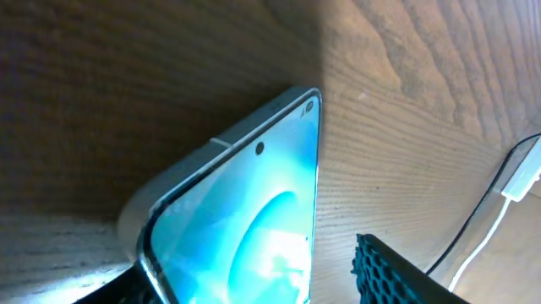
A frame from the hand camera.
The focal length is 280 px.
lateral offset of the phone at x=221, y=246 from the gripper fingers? left: 13mm
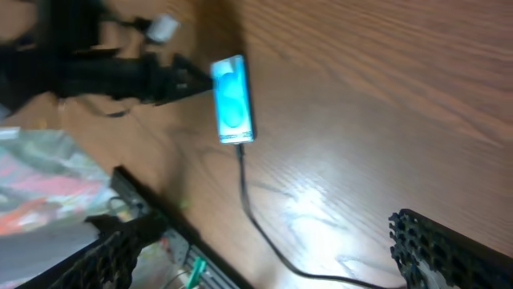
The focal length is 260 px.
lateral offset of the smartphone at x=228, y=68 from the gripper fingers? left: 45mm
